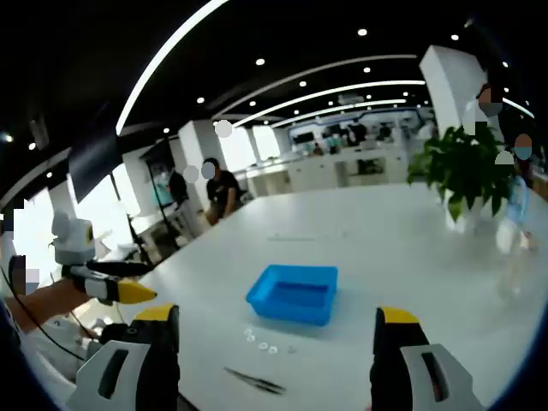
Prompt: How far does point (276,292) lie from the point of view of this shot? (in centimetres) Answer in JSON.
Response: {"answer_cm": 43.1}

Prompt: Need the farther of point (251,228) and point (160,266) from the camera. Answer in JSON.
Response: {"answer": "point (251,228)"}

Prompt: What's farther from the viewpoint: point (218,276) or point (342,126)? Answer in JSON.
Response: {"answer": "point (342,126)"}

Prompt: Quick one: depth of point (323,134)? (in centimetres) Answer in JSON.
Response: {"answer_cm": 464.7}

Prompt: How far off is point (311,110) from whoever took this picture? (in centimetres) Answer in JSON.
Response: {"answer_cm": 462.3}

